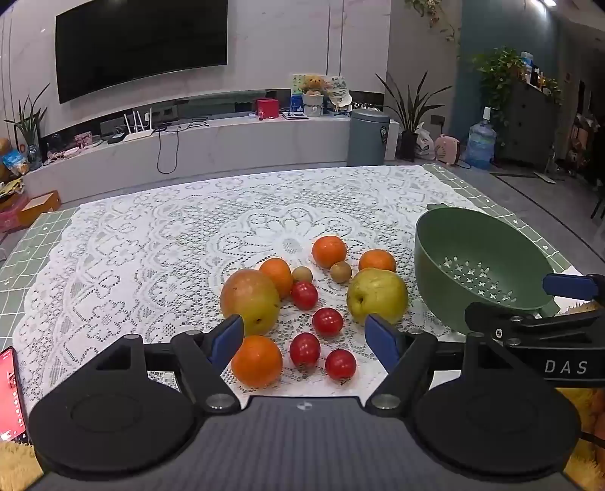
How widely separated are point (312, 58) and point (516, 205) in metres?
1.786

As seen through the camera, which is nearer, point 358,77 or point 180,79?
point 180,79

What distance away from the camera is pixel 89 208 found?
50.5 cm

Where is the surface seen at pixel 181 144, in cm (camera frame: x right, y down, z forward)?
(-74.6, -66.0, 152.5)

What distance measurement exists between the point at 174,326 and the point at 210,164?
62.20 inches

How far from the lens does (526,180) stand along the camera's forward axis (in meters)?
2.110

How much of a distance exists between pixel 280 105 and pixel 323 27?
682 millimetres

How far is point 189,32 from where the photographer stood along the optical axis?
1.235m

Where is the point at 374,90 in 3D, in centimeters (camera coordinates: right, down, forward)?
(54.9, -125.7, 187.9)

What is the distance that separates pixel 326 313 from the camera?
280mm

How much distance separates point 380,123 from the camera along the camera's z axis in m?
1.552

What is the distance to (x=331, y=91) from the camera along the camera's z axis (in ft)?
5.794

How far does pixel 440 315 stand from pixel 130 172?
1.846 meters

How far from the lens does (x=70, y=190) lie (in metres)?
1.405

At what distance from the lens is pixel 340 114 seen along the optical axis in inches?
71.23

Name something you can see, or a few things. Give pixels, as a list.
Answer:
- lace-covered table [132, 242]

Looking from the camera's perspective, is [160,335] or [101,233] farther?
[101,233]

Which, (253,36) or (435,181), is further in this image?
(253,36)
